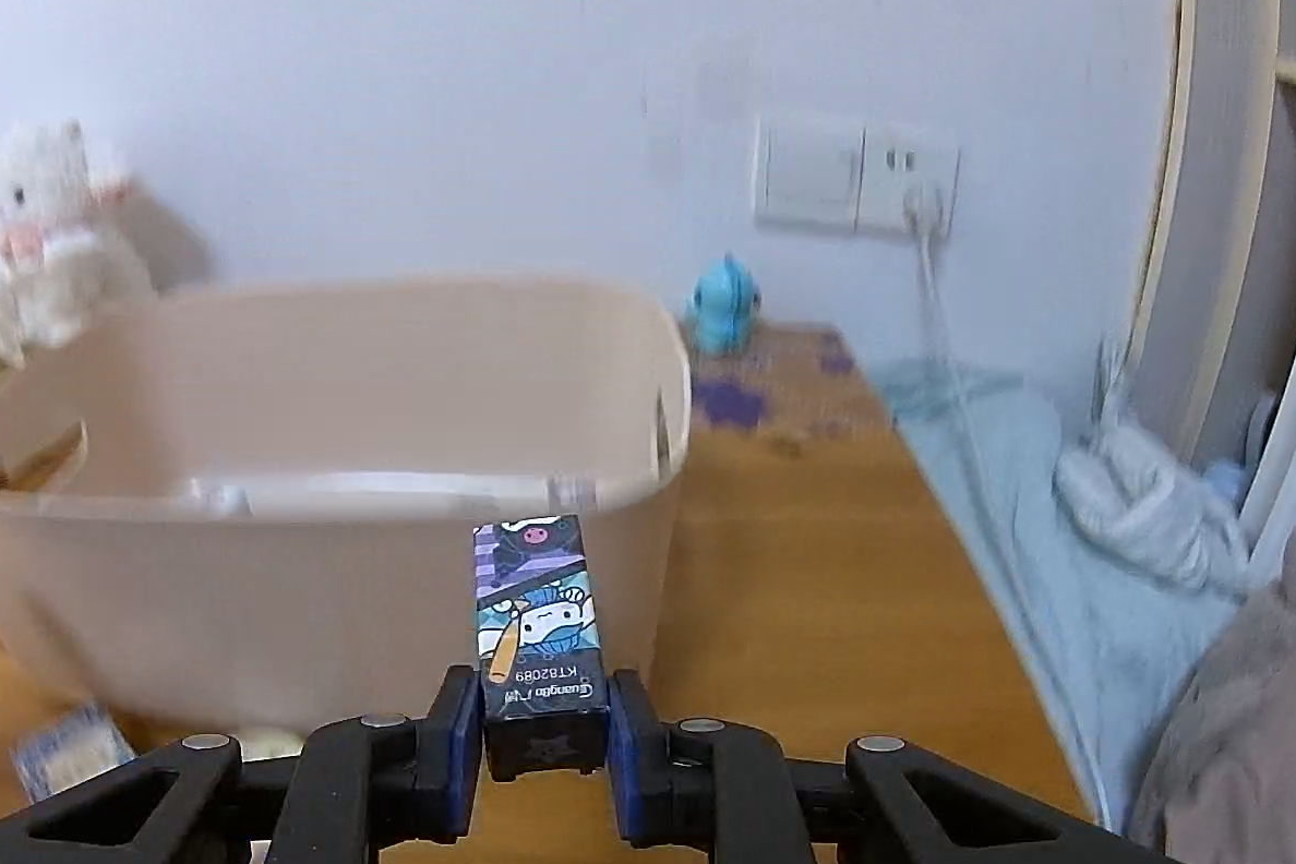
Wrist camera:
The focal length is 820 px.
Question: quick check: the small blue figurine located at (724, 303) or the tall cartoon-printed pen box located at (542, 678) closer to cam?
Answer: the tall cartoon-printed pen box

